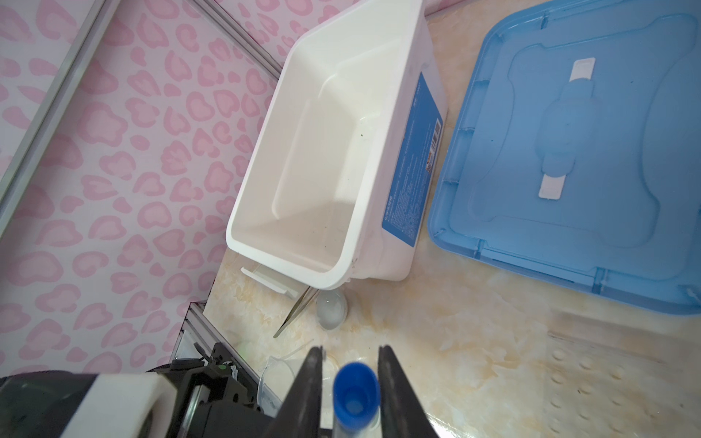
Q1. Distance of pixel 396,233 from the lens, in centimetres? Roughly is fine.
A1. It's roughly 29cm from the lens.

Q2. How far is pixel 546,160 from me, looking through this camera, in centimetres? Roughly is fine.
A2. Looks like 28cm.

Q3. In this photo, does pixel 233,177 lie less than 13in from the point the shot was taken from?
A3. no

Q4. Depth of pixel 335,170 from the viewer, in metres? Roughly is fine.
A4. The camera is 0.48m from pixel 335,170.

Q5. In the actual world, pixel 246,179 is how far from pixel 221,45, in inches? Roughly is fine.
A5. They're about 23in apart.

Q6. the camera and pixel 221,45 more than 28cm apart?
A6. yes

